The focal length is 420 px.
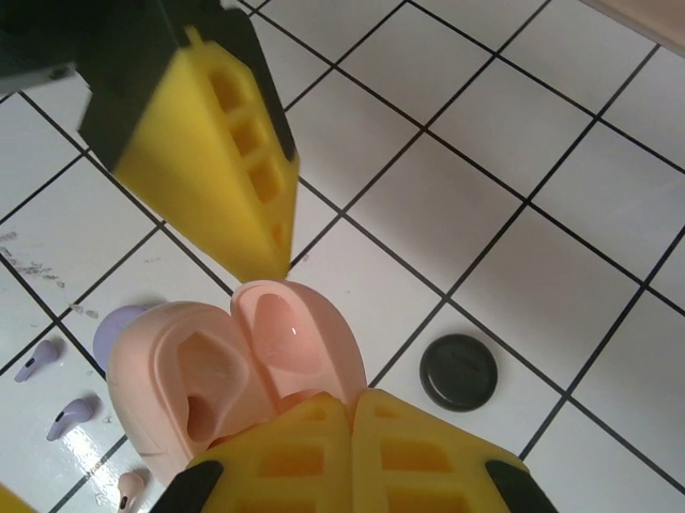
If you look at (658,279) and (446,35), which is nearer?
(658,279)

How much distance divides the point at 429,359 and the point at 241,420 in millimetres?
204

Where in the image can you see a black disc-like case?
(460,373)

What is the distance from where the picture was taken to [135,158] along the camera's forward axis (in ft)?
0.356

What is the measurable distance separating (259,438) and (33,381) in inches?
12.00

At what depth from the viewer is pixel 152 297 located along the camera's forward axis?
1.012 ft

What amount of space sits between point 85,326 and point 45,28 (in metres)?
0.278

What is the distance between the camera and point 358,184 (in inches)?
13.02

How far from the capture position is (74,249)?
0.322 m

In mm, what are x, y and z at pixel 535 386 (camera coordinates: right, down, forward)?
(129, 84, 279)

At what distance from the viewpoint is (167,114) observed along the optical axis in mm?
96

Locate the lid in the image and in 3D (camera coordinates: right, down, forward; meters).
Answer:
(288, 337), at (-0.011, 0.016, 0.087)

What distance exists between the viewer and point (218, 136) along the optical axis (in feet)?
0.315

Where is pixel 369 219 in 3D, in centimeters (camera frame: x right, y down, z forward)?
(2.1, -3.1, 32.1)

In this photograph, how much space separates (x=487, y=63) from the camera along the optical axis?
365 millimetres

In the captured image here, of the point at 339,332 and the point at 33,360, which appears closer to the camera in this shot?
the point at 339,332

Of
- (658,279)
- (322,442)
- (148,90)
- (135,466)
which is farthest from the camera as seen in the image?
(658,279)

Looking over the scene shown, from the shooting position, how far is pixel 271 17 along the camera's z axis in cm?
38.8

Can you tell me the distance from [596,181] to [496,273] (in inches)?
4.44
